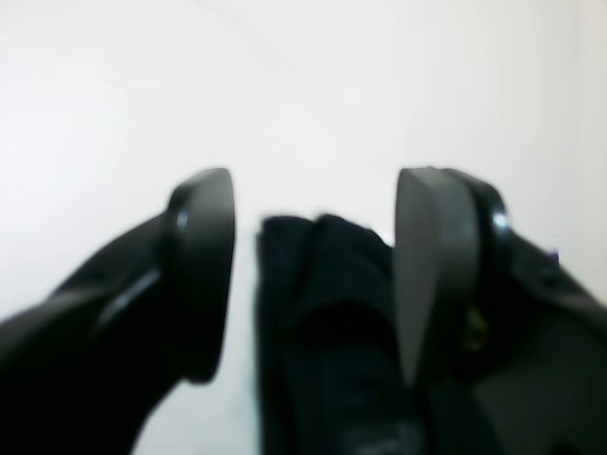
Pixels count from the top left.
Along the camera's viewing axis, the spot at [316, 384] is 24.0 centimetres out.
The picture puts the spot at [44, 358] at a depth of 6.5 centimetres.
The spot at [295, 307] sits 24.7 centimetres from the camera.
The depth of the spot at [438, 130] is 36.3 centimetres.
